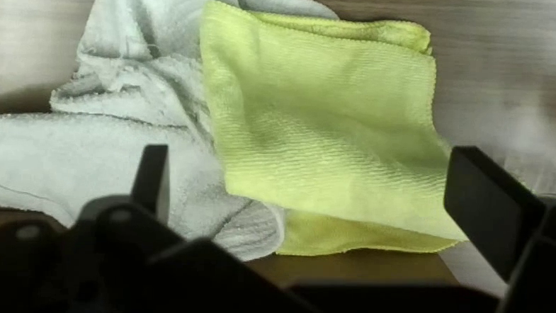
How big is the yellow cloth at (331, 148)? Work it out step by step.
Real span ~ 15.3 cm
Opposite edges: (310, 18), (348, 248)
Span in pixels = sqrt((348 - 310)**2 + (248 - 18)**2) = 233 px
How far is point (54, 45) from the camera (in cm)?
33.0
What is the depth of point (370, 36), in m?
0.316
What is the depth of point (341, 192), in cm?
25.5
